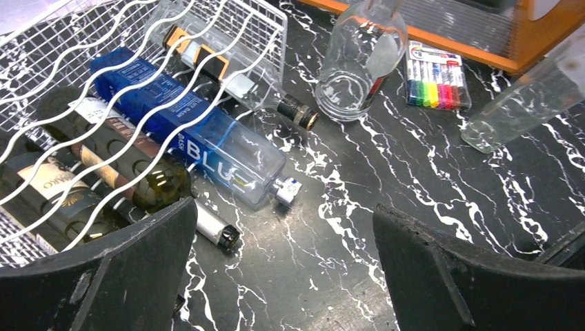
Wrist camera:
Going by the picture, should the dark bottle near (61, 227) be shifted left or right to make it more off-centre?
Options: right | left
left
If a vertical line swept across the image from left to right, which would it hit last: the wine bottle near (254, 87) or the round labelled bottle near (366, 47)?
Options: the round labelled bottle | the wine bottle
the round labelled bottle
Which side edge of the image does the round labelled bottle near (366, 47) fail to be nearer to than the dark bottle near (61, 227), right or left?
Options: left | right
left
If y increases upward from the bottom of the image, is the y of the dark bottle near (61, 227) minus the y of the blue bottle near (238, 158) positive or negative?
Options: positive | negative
negative
